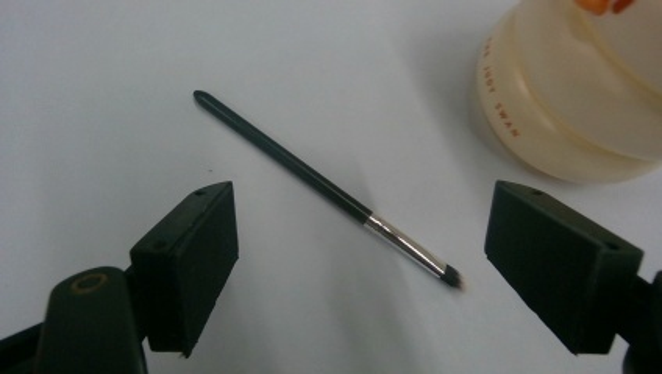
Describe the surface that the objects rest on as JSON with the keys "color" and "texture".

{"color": "white", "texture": "smooth"}

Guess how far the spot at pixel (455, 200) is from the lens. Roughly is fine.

16cm

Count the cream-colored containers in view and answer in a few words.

Just one container.

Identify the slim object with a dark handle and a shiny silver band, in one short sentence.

It is a thin brush, like a small makeup brush.

